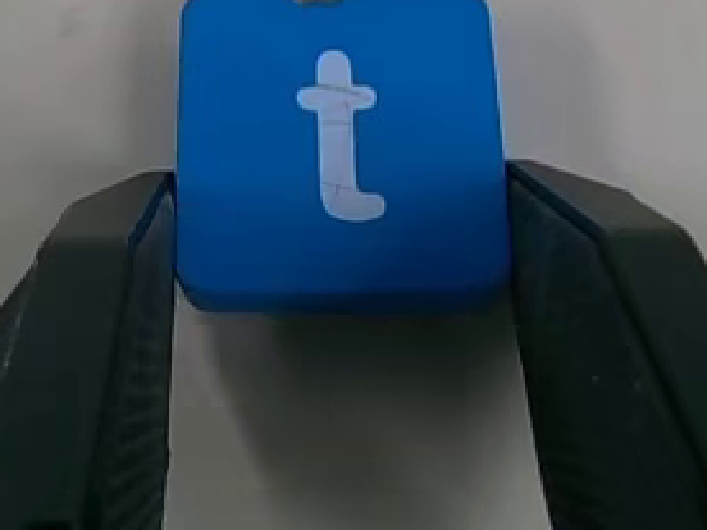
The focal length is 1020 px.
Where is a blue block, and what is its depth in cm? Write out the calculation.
Location: (339, 113)
Opposite edges: (178, 151), (500, 151)
Apparent size = 500 - 178 = 322 px
Physical size: about 3.1 cm
Depth = focal length * physical size / apparent size = 1020 * 3.1 / 322 = 9.8 cm
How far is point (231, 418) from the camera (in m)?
0.108
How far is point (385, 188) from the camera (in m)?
0.097
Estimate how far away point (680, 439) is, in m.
0.062
